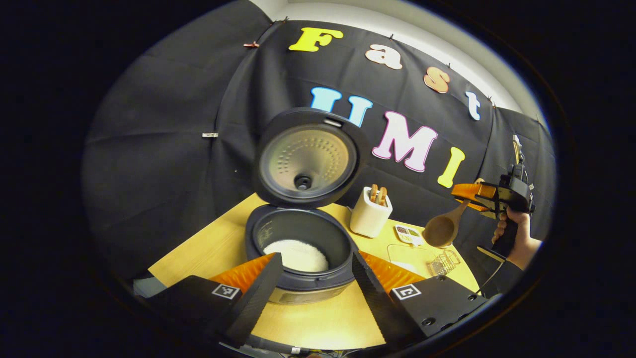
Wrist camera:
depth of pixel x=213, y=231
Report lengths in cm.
38.3 cm
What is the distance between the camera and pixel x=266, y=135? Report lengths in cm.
25.3 cm
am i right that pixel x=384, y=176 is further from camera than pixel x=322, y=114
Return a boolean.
True
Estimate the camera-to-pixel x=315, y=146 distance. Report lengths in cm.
30.7 cm
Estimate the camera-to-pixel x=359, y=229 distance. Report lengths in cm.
59.6 cm
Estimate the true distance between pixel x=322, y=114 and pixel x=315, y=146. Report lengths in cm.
8.1 cm
